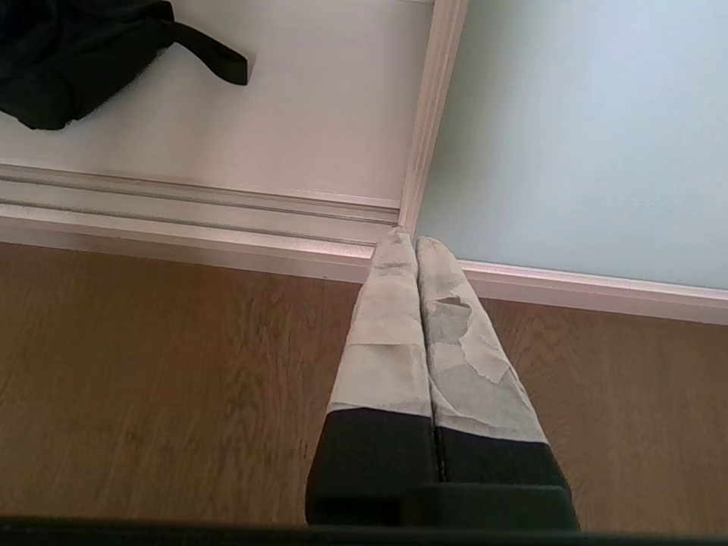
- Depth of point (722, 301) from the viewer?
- 28.7 inches.
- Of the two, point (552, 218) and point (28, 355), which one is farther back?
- Point (28, 355).
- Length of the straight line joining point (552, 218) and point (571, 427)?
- 13.1 inches.
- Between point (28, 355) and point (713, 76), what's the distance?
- 34.1 inches.
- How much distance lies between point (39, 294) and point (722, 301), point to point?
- 40.8 inches.
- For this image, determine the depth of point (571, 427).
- 28.1 inches.
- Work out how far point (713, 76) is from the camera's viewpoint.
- 15.0 inches.
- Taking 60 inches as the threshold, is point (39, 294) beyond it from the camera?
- Nope.
